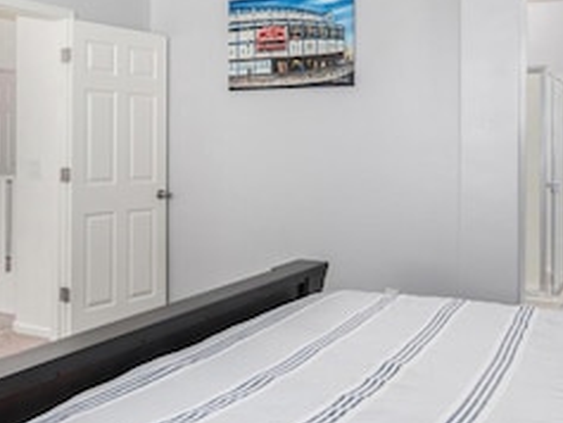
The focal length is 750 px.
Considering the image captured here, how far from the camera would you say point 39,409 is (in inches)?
67.1

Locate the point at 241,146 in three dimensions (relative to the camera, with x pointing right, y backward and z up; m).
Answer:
(-0.26, -4.86, 0.43)

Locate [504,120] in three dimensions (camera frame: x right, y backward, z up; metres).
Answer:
(1.17, -3.90, 0.49)

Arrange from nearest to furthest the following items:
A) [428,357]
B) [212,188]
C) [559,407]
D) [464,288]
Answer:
[559,407] < [428,357] < [464,288] < [212,188]

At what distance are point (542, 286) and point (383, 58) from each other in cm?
197

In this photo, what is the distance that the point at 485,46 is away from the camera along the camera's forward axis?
3897mm

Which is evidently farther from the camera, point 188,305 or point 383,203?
point 383,203

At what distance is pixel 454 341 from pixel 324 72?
2643 mm

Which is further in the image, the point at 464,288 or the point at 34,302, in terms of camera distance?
the point at 34,302

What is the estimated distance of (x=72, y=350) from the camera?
1756 millimetres

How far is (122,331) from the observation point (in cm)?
192

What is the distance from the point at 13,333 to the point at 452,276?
2894 mm

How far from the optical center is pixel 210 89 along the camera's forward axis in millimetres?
4946

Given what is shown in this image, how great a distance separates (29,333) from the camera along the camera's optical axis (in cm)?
502

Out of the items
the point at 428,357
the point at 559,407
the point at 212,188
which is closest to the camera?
the point at 559,407

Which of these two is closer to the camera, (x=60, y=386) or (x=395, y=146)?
(x=60, y=386)

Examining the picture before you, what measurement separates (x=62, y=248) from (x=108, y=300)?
0.47m

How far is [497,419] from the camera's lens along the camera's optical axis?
5.17 feet

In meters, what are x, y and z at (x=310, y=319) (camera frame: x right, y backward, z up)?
(0.09, -2.40, -0.33)

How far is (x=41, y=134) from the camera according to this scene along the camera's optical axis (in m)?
4.75

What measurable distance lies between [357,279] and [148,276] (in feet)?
4.75

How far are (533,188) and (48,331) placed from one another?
127 inches

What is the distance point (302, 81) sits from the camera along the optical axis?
460 cm
